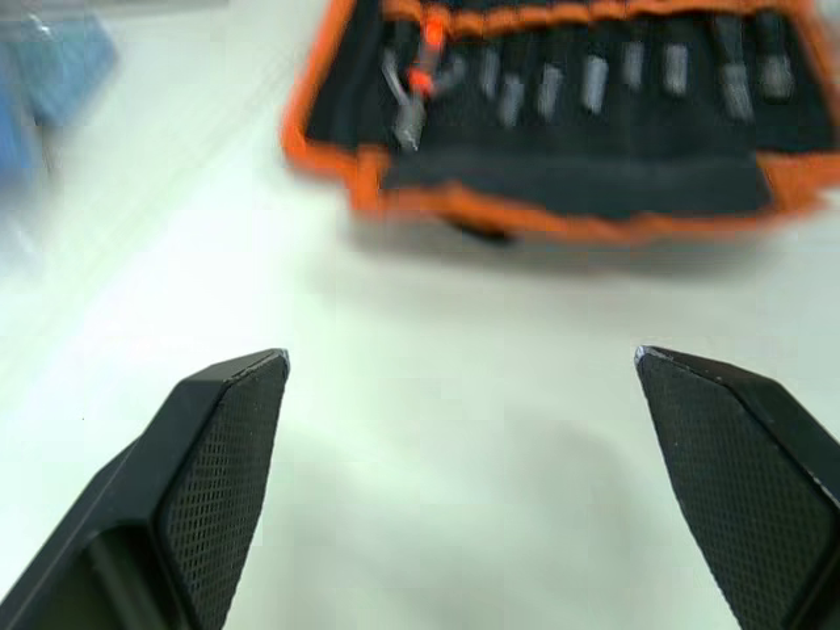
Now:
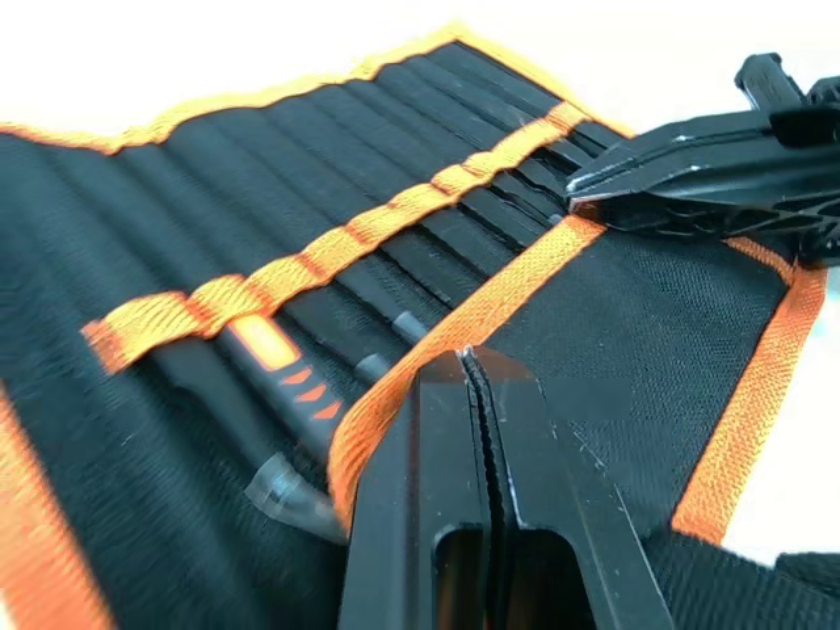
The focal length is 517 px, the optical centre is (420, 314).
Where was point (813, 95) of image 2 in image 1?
out of view
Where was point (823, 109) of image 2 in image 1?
out of view
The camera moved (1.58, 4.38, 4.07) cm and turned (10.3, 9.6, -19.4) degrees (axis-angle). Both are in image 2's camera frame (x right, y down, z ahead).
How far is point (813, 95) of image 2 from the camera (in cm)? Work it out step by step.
Match in image 1: out of view, so can't triangulate
Depth by eye ≈ 13.9 cm
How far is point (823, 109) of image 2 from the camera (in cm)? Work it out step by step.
Match in image 1: out of view, so can't triangulate
Depth by eye ≈ 13.0 cm
